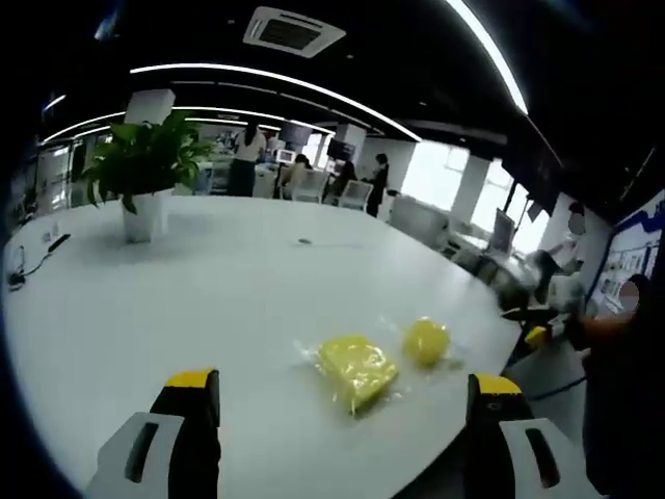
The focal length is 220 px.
depth reading for the point at (x=437, y=207):
4.82 m.
depth of the point at (x=341, y=364):
0.23 m.
the point at (x=355, y=228) or the point at (x=444, y=161) in front:
The point at (x=355, y=228).
farther object (the point at (x=380, y=186) | the point at (x=185, y=306)):
The point at (x=380, y=186).
3D distance between the point at (x=185, y=306) and the point at (x=380, y=186):
3.59 m.
